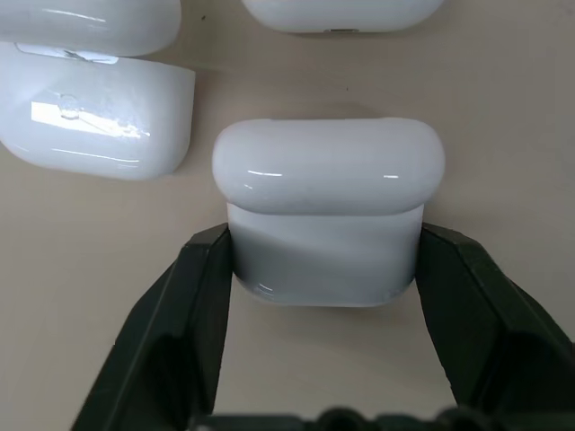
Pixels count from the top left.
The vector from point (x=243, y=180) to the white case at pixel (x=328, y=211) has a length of 2.0 cm.
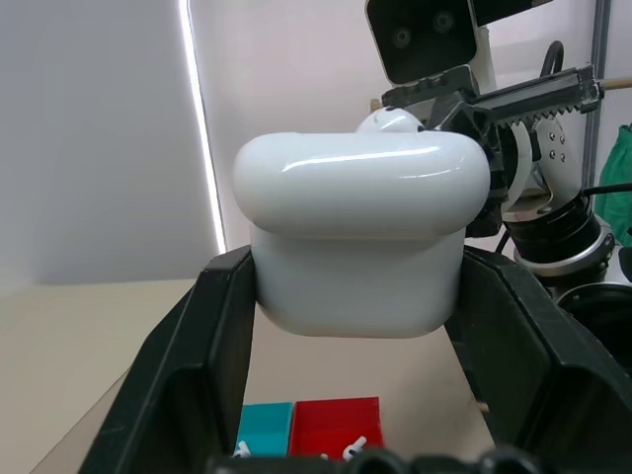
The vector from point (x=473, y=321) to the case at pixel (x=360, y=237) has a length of 3.1 cm.
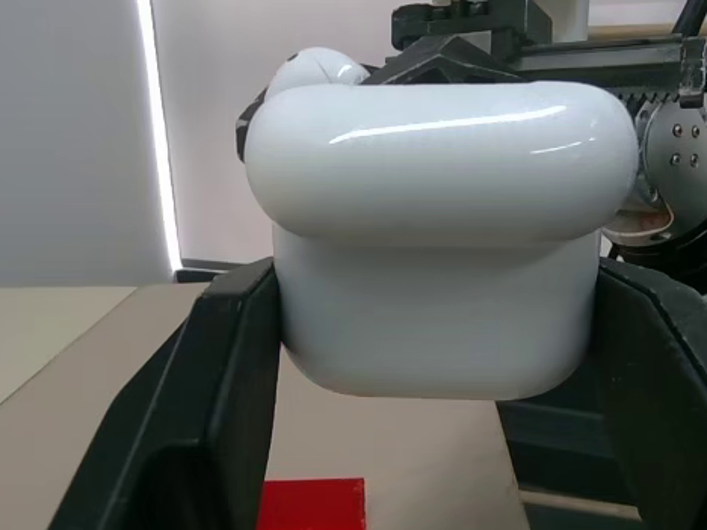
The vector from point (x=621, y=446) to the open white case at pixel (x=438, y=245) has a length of 3.7 cm.
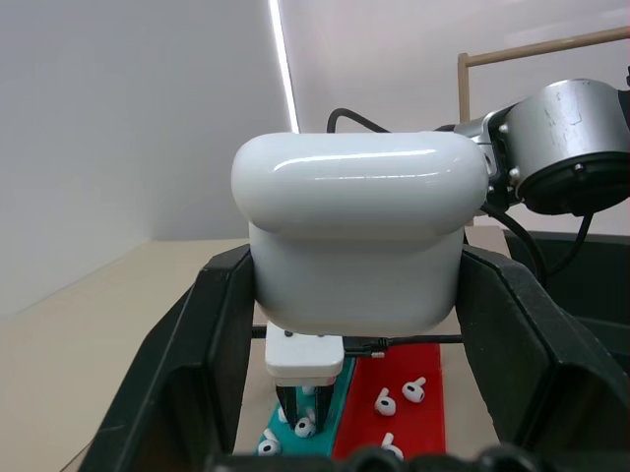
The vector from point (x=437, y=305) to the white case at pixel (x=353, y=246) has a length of 2.5 cm.
